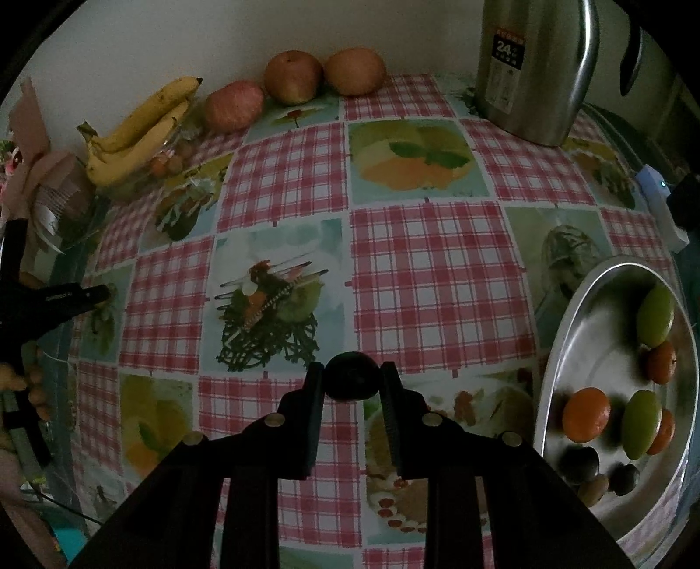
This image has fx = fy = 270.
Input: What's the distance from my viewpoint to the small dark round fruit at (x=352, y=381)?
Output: Roughly 0.112 meters from the viewpoint.
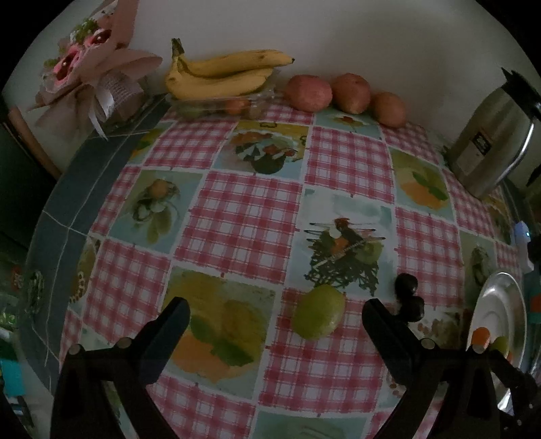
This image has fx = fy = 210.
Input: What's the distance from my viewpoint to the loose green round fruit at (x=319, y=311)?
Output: Roughly 0.157 meters from the viewpoint.
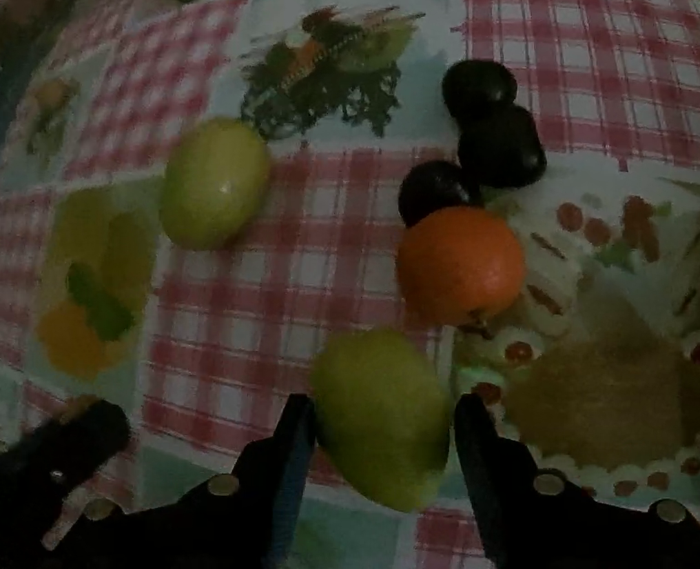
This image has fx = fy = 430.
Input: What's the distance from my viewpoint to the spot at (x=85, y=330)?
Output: Roughly 0.191 meters from the viewpoint.
